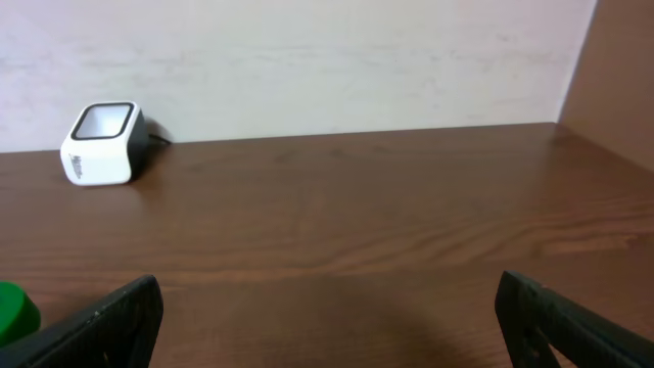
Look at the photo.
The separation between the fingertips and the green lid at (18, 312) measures 208 mm.
